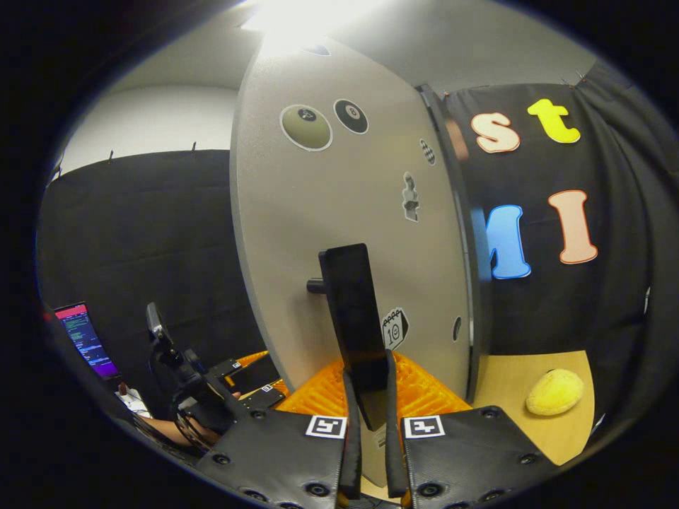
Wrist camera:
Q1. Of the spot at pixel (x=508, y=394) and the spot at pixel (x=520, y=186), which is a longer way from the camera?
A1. the spot at pixel (x=520, y=186)

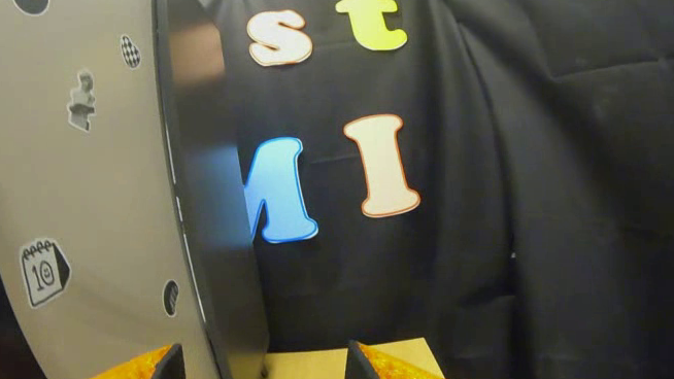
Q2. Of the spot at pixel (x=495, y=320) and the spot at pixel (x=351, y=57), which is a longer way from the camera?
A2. the spot at pixel (x=351, y=57)

